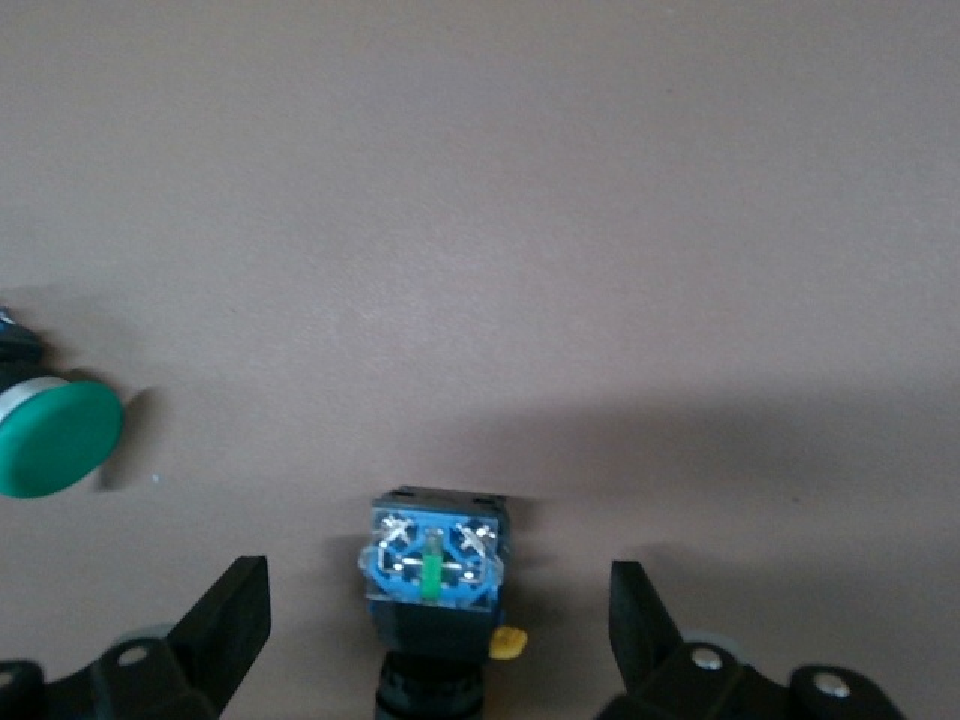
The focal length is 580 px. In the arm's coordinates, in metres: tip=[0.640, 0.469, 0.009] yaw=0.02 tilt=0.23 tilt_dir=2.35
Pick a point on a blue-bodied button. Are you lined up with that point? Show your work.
Blue-bodied button: pixel (435, 563)
Spot straight below the gripper: (445, 573)
Gap right in the image ≈ 0.003 m
Gap up in the image ≈ 0.009 m
Image right, in the arm's axes = (cos(yaw), sin(yaw)) = (cos(0.02), sin(0.02)) = (1.000, 0.020)
Image up, in the arm's axes = (-sin(yaw), cos(yaw)) = (-0.020, 1.000)
Move = gap right × image right + gap up × image up = 0.003 × (1.000, 0.020) + 0.009 × (-0.020, 1.000) = (0.003, 0.009) m
Target = tip + move = (0.640, 0.469) + (0.003, 0.009) = (0.643, 0.478) m
Distance to move = √(0.003² + 0.009²) = 0.009 m
Lined up (within 0.02 m)? 0.009 < 0.02, so yes
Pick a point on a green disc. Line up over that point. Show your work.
Green disc: pixel (53, 435)
Spot straight below the gripper: (445, 573)
Gap right in the image ≈ -0.108 m
Gap up in the image ≈ 0.040 m
Image right, in the arm's axes = (cos(yaw), sin(yaw)) = (cos(0.02), sin(0.02)) = (1.000, 0.020)
Image up, in the arm's axes = (-sin(yaw), cos(yaw)) = (-0.020, 1.000)
Move = gap right × image right + gap up × image up = -0.108 × (1.000, 0.020) + 0.040 × (-0.020, 1.000) = (-0.109, 0.038) m
Target = tip + move = (0.640, 0.469) + (-0.109, 0.038) = (0.531, 0.507) m
Distance to move = √((-0.109)² + 0.038²) = 0.115 m
Lined up before the move (within 0.02 m)? 0.115 ≥ 0.02, so no
